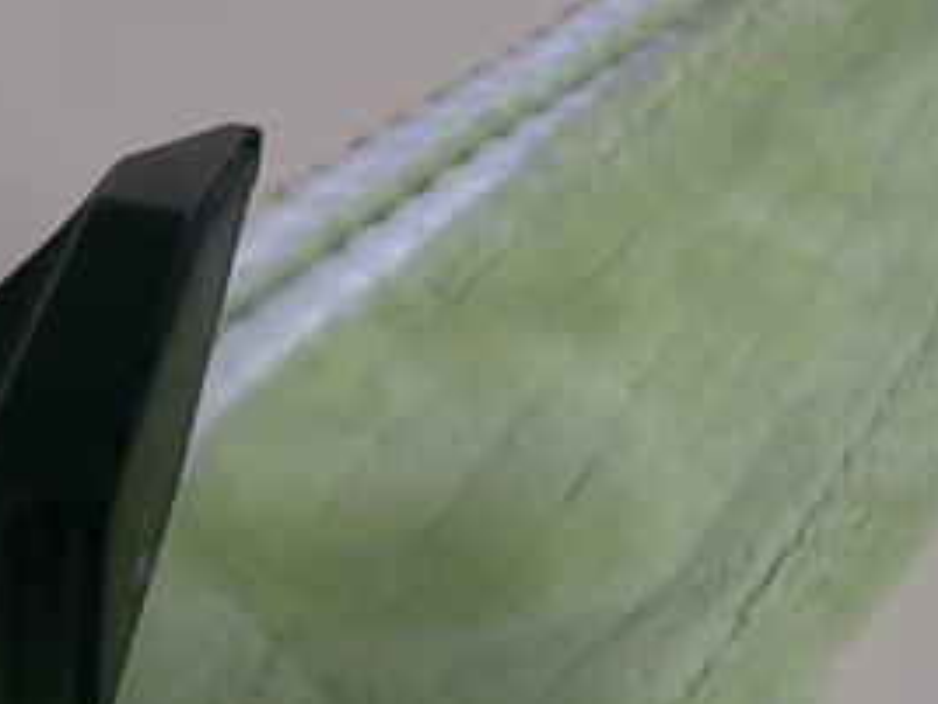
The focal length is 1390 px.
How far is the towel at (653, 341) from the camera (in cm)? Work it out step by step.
Real span ~ 12.1 cm
Edge pixels: (352, 152), (936, 519)
Span in the image = sqrt((936 - 352)**2 + (519 - 152)**2) = 690 px
Distance = focal length * real span / span in the image = 1390 * 12.1 / 690 = 24.4 cm
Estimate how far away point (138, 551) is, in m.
0.089
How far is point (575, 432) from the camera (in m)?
0.228
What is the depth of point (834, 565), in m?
0.234
